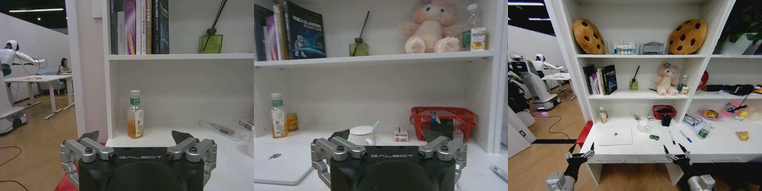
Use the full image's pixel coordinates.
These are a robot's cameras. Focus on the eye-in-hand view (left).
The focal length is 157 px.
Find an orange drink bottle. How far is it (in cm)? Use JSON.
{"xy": [135, 114], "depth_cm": 63.7}
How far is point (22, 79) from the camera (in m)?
3.10
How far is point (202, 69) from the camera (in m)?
0.79
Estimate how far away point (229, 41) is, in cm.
75.0
